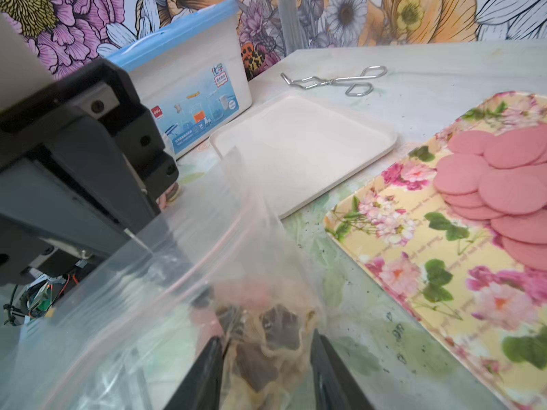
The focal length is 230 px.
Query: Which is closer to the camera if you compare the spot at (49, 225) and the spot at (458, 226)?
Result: spot at (49, 225)
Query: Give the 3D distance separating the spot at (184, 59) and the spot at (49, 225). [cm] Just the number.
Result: 42.7
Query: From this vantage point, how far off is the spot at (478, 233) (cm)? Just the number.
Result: 20.7
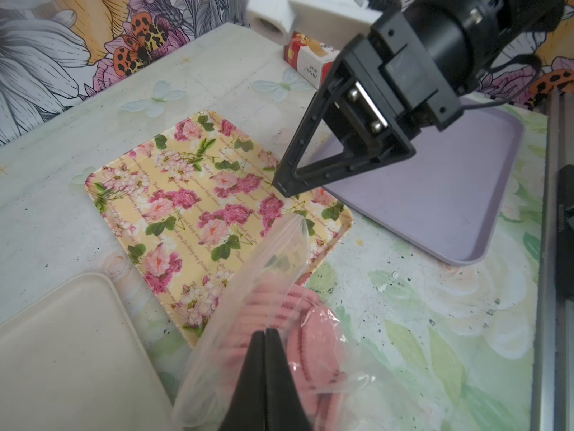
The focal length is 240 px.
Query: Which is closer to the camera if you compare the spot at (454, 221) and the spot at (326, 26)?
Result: spot at (326, 26)
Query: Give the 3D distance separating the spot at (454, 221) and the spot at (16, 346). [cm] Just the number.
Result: 47.7
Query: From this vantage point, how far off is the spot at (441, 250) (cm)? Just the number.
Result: 28.6
